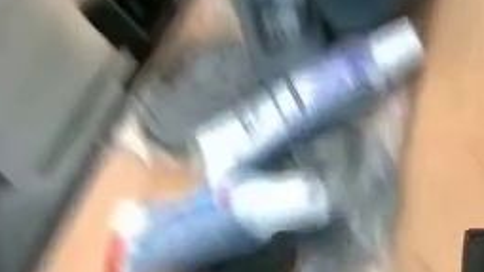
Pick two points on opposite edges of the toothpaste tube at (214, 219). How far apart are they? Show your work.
Physical span ≈ 2.4 cm
Endpoints: (209, 192), (223, 259)
Apparent span = √((223 − 209)² + (259 − 192)²) = 68 px
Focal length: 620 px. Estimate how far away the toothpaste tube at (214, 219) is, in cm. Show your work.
Distance = focal length × physical span ÷ apparent span = 620 × 2.4 ÷ 68 = 21.9 cm
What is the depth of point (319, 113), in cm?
24.7
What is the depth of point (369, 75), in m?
0.246
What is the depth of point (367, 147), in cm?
23.6
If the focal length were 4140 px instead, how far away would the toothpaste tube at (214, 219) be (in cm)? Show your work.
Distance = focal length × physical span ÷ apparent span = 4140 × 2.4 ÷ 68 = 146.1 cm
